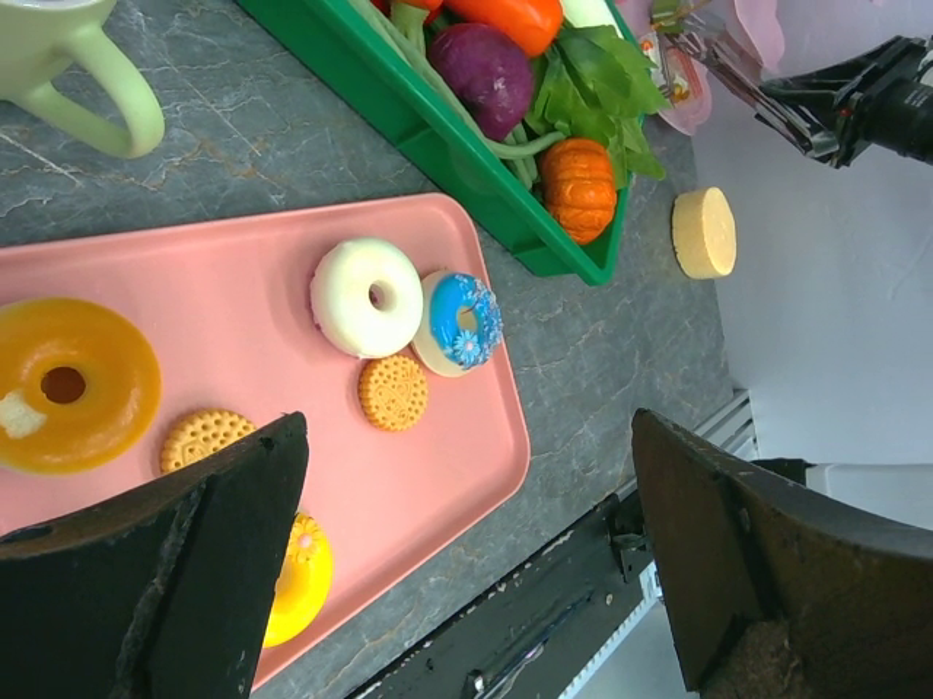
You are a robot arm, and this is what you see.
### If this picture were projected onto a translucent screen, which side would the yellow donut @ (79, 370) be on for someone watching from behind it: right or left?
right

### Suppose a light puff of air blows the yellow donut @ (79, 370) slightly toward the camera's right. Do the yellow donut @ (79, 370) and the white donut @ (368, 299) end up closer together or further apart?
closer together

